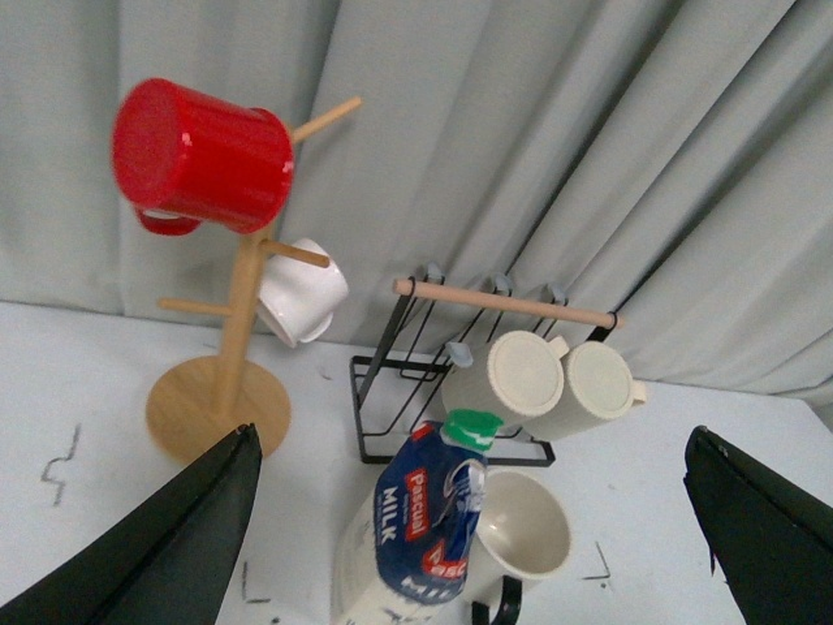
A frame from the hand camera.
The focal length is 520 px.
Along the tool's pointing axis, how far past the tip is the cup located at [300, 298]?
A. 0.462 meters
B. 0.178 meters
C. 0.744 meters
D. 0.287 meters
D.

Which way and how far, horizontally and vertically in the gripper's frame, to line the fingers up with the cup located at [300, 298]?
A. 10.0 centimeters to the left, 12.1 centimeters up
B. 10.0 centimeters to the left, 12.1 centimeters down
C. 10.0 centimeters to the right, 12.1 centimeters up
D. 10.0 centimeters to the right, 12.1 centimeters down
B.

